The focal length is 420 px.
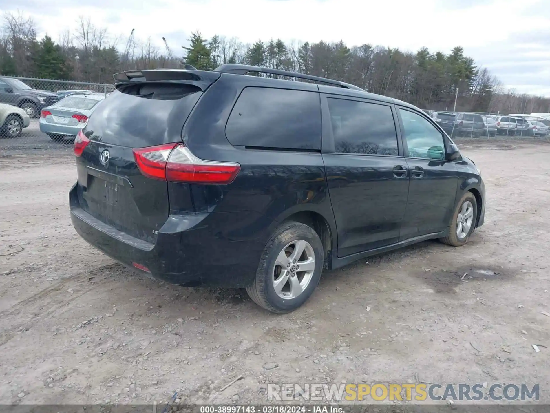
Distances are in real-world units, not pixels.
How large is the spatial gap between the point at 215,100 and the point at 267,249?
45.2 inches

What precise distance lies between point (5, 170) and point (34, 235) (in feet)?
15.7

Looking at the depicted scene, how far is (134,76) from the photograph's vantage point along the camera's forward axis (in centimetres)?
338

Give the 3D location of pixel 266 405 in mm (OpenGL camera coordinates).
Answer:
(-48, -1167, -2481)

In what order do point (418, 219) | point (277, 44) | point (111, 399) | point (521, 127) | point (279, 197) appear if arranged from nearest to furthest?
1. point (111, 399)
2. point (279, 197)
3. point (418, 219)
4. point (521, 127)
5. point (277, 44)

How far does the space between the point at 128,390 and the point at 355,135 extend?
274 cm

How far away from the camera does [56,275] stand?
3958mm

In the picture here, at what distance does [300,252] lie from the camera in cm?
346

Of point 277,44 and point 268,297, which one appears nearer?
point 268,297

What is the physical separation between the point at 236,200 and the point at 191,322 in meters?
1.10

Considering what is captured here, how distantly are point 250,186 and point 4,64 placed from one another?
50.5 m

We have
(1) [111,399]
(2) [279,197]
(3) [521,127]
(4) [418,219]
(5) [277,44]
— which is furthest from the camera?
(5) [277,44]

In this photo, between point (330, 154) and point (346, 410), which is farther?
point (330, 154)

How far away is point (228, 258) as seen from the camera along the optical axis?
298cm

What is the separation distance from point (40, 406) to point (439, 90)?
244 feet

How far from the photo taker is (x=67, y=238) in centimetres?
493

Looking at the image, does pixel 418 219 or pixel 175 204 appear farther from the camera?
pixel 418 219

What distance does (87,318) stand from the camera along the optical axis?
327cm

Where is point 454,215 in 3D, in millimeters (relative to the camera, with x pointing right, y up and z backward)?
(2246, -114, -5294)

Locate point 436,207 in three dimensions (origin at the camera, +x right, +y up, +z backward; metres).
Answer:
(1.86, -0.01, -4.89)

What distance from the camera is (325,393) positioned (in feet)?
8.59

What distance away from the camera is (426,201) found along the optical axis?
469cm

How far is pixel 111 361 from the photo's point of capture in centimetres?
278
